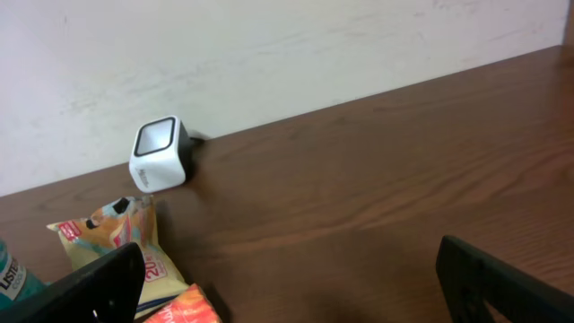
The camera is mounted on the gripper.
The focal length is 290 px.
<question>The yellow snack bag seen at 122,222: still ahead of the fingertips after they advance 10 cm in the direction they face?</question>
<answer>yes</answer>
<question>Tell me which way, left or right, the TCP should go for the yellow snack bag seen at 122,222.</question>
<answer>left</answer>
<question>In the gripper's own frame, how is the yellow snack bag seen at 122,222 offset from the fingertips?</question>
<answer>20.9 cm left, 15.6 cm down, 23.0 cm forward</answer>
